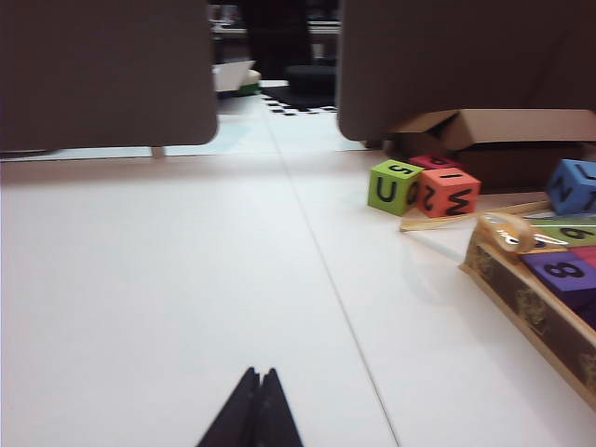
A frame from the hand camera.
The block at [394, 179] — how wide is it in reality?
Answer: 6.2 centimeters
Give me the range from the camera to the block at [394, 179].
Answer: 52.5 centimeters
